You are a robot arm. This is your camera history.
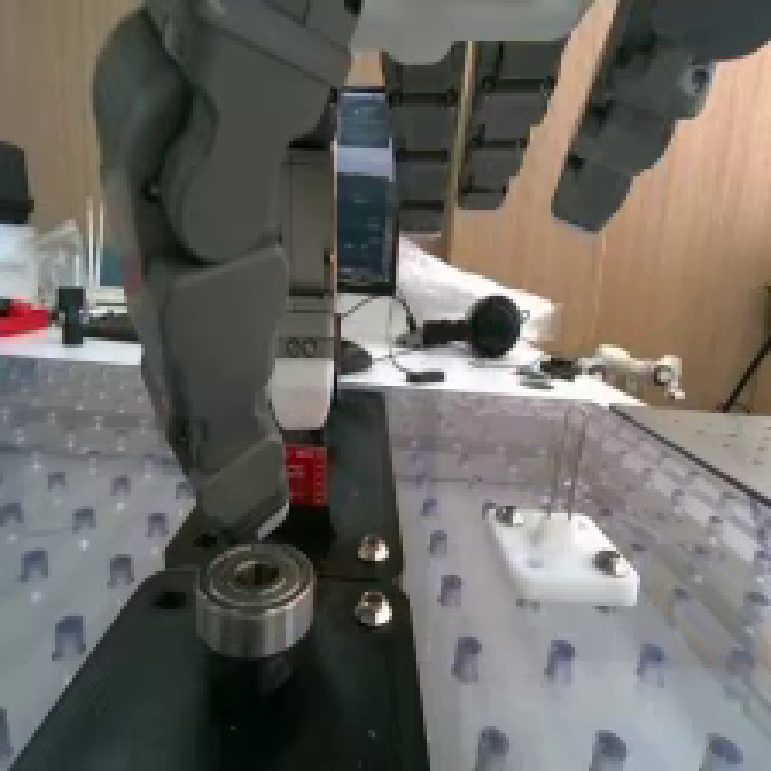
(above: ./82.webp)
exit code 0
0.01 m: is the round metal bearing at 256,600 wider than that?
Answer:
Yes.
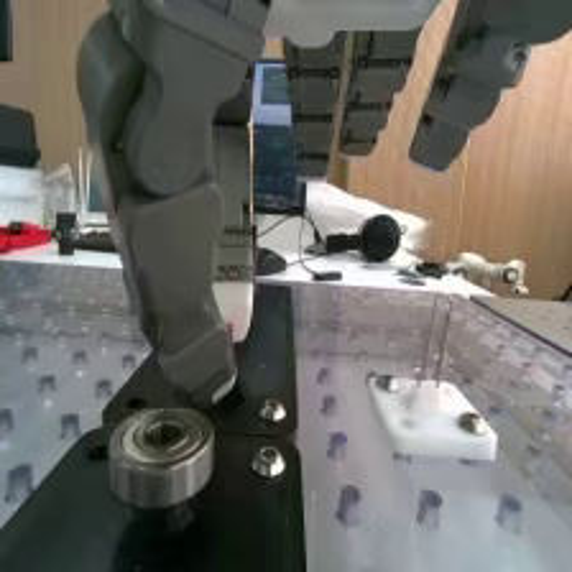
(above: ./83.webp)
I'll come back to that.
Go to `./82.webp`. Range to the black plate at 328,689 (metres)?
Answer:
The depth is 0.095 m.
